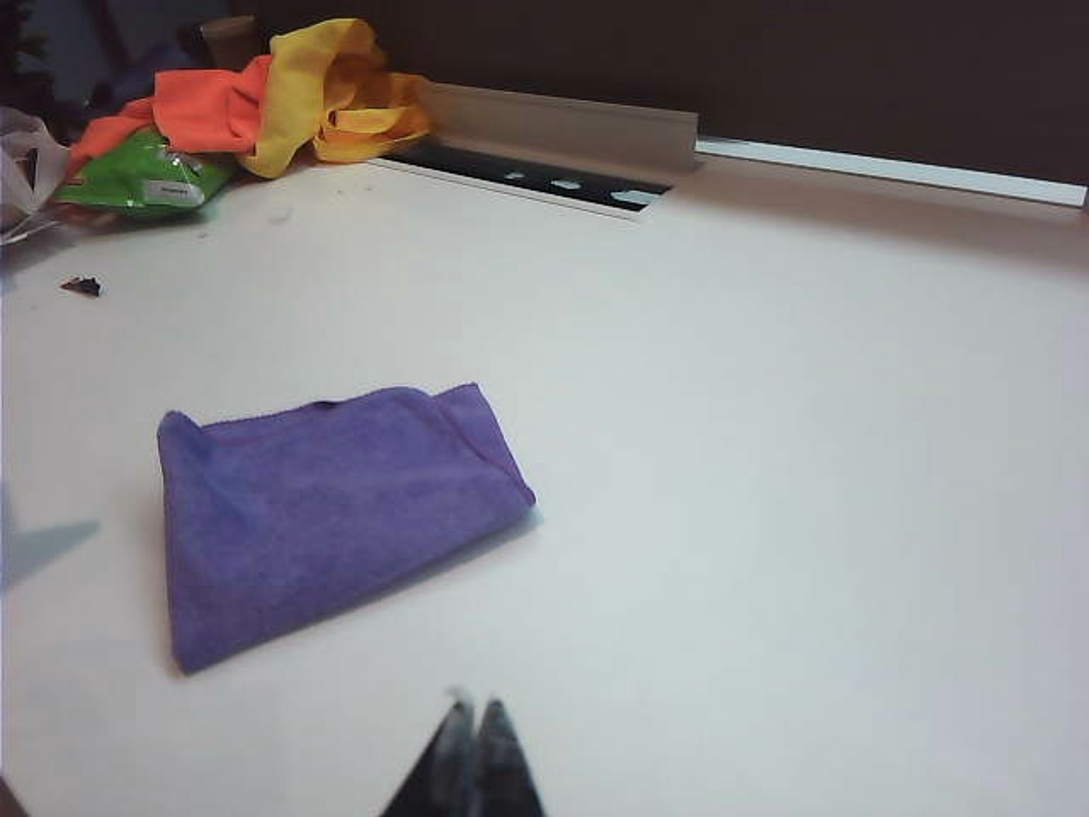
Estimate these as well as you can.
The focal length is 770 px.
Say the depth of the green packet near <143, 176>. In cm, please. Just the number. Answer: 75.8
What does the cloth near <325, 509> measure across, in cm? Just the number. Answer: 18.7
